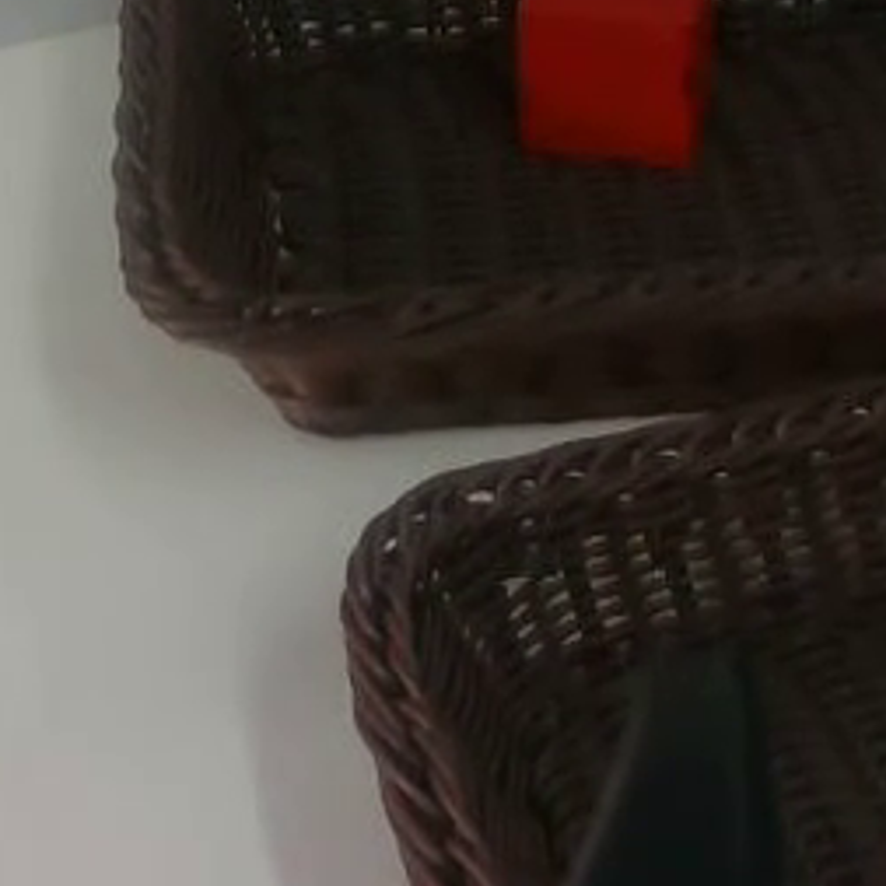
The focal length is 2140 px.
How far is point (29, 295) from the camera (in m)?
0.604
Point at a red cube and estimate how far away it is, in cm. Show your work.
Pixel: (618, 8)
Opposite edges: (520, 39), (709, 53)
Span in the image = √((709 − 520)² + (53 − 39)²) = 190 px
True span ≈ 5.3 cm
Distance = focal length × true span ÷ span in the image = 2140 × 5.3 ÷ 190 = 59.7 cm
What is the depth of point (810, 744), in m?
0.489
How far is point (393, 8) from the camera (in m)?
0.649
